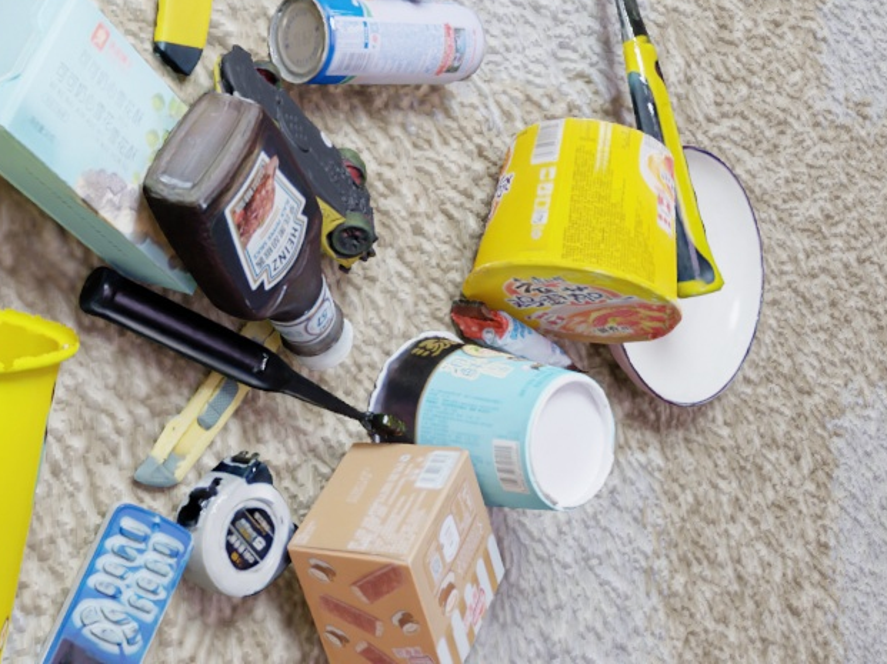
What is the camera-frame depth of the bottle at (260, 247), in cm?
68.6
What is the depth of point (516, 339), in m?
0.849
